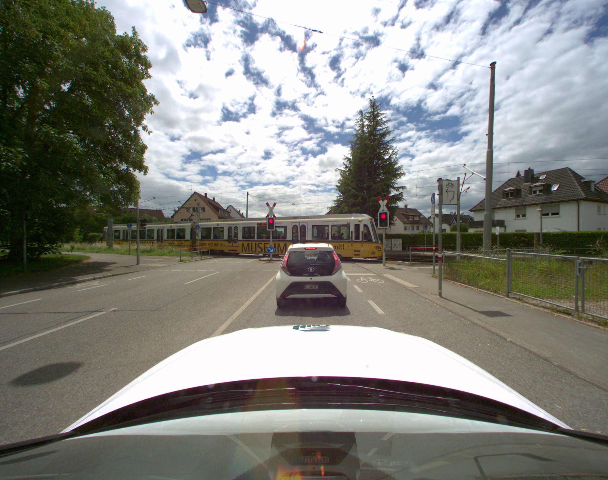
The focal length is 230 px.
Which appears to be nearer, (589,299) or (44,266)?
(589,299)

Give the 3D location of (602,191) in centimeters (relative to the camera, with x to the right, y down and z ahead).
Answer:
(3791, -594, 2928)

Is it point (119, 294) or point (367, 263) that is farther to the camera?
point (367, 263)

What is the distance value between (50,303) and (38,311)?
806 mm

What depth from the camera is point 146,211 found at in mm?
75956

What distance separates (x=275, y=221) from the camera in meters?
20.2

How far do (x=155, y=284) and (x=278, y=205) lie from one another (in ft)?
34.3

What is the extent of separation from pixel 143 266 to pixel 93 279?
4315 mm

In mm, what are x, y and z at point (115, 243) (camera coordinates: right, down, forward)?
(-26063, 591, 30722)

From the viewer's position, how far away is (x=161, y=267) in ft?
45.0

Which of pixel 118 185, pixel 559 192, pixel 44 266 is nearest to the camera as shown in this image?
pixel 44 266

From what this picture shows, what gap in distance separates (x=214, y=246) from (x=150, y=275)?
1288 cm

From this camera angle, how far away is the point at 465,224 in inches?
2417

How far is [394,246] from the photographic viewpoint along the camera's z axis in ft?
85.7

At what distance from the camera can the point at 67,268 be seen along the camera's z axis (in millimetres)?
12071

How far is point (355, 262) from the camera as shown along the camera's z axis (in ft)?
52.5

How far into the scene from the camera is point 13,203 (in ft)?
34.5

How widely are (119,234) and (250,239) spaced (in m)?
22.0

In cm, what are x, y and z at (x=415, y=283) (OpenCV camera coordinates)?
(362, 150, 766)

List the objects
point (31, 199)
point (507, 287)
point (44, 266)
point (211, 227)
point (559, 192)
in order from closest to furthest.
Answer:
point (507, 287) → point (31, 199) → point (44, 266) → point (211, 227) → point (559, 192)

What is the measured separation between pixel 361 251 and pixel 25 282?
1695 centimetres

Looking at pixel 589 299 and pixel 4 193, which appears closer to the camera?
pixel 589 299

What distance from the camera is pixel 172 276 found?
10.2 meters
